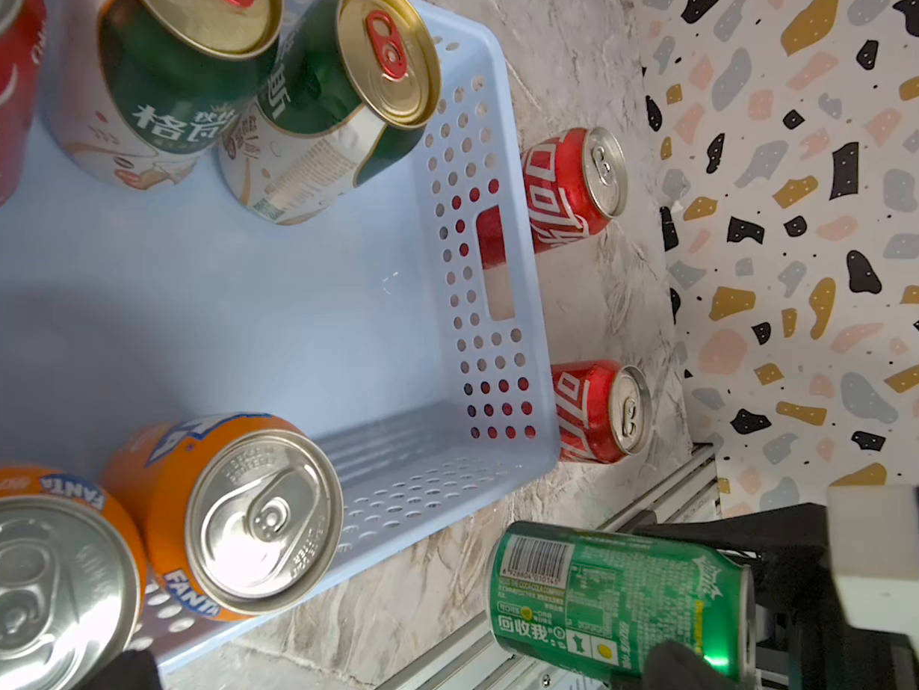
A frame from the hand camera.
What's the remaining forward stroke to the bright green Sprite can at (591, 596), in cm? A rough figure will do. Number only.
10
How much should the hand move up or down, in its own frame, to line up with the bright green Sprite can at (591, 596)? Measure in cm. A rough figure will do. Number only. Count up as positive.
-9
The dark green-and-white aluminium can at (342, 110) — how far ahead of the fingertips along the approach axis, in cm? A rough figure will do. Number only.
15
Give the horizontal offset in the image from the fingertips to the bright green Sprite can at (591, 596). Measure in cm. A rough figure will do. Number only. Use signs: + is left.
-8
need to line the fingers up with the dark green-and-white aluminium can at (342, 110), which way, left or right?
left
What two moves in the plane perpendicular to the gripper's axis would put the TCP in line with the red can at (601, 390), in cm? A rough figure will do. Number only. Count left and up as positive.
(-12, -5)
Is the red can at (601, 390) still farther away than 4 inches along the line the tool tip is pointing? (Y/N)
Y.
